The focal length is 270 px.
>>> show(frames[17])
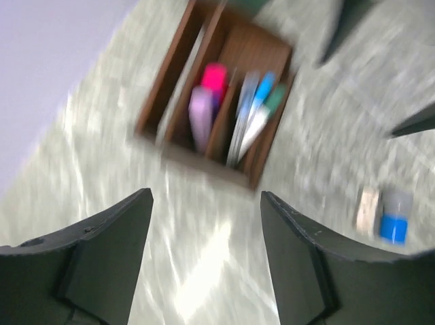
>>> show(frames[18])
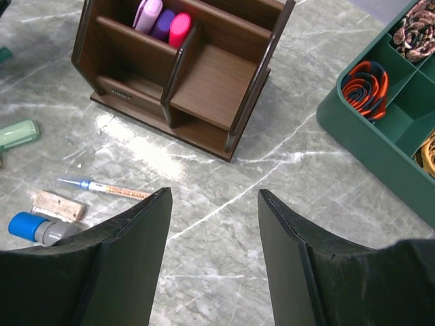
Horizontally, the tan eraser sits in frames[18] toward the left.
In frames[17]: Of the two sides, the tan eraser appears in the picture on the right.
